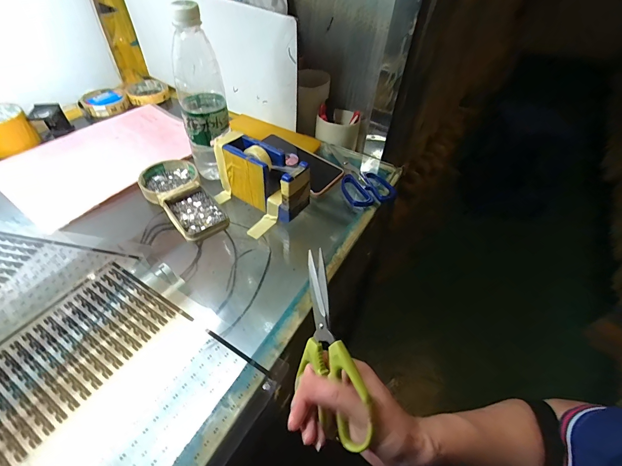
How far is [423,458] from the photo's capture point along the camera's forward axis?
0.254 meters

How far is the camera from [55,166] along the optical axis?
506mm

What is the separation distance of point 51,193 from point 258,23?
16.01 inches

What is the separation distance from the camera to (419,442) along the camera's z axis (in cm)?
25.6

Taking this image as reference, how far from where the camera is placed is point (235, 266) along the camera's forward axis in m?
0.584

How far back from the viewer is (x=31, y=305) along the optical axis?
0.332m

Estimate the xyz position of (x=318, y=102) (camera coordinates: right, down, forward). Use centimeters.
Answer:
(1.5, -25.9, 61.7)

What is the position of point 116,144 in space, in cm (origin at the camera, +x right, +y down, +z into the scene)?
(-34.6, -15.8, 55.4)

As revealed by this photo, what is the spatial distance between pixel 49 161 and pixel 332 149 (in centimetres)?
47.7

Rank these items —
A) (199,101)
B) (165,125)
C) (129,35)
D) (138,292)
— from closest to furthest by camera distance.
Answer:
(138,292) < (199,101) < (165,125) < (129,35)

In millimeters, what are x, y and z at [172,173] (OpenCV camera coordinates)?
(-220, -95, 494)

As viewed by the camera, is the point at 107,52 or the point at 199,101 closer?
the point at 199,101

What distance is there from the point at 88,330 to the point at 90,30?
24.40 inches

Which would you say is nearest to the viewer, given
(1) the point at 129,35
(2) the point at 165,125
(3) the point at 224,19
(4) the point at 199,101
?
(4) the point at 199,101

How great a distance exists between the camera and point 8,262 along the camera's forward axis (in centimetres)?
36.7

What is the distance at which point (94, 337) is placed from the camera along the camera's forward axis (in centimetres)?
31.2

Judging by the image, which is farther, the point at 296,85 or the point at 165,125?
the point at 165,125

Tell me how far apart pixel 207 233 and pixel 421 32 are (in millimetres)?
408

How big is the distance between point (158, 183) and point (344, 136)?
32.9 centimetres

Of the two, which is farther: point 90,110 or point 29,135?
point 90,110

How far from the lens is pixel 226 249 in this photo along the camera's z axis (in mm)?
621

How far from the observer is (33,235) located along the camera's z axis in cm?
39.7

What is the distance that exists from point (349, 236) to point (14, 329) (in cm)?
38.2
